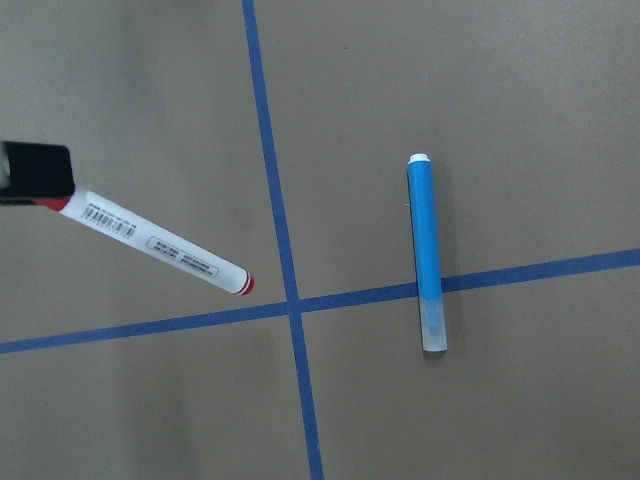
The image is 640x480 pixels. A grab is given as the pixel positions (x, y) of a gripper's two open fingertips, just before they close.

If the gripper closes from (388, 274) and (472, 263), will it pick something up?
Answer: Yes

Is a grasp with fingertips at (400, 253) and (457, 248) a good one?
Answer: Yes

